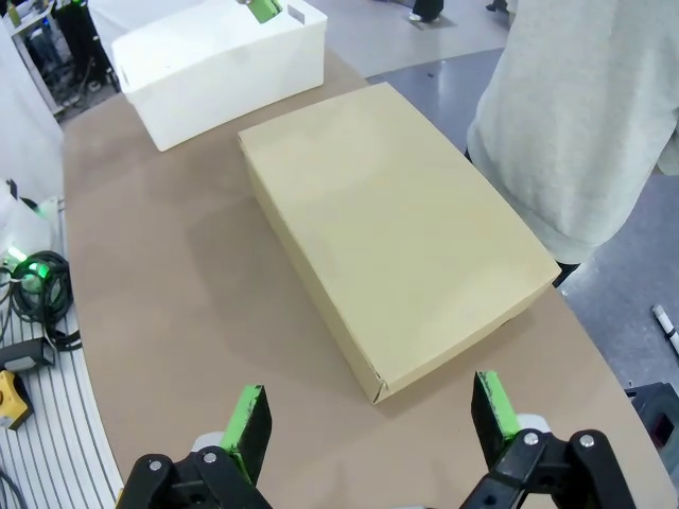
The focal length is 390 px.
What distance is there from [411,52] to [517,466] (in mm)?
2372

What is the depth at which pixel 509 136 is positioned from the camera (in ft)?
1.67

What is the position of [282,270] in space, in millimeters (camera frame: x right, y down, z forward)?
(-55, 5, 462)

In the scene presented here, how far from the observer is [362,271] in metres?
0.33

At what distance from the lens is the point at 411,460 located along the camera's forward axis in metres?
0.34

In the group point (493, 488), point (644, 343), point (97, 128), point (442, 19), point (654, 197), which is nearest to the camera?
point (493, 488)

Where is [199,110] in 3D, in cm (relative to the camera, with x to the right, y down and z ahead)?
(-20.7, -25.1, 56.7)

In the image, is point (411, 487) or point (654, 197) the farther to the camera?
point (654, 197)

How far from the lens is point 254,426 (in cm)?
11.0

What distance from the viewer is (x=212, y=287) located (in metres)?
0.46

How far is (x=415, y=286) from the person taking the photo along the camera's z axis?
31.4 centimetres

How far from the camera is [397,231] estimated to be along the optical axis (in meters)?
0.34

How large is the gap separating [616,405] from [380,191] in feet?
1.18

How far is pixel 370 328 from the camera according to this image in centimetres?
30.4

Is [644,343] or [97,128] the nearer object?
[97,128]

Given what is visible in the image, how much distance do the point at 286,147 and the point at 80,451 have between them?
534 mm

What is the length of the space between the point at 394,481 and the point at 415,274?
0.676 feet

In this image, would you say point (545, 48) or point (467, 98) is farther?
point (467, 98)

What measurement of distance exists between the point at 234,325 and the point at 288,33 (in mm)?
420

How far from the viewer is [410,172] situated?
0.38 m

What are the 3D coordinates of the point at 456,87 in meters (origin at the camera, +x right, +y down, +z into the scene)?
(0.688, -0.963, 1.857)

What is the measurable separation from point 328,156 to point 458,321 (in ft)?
0.70

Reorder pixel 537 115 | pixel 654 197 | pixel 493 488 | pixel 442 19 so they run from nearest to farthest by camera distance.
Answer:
pixel 493 488, pixel 537 115, pixel 654 197, pixel 442 19
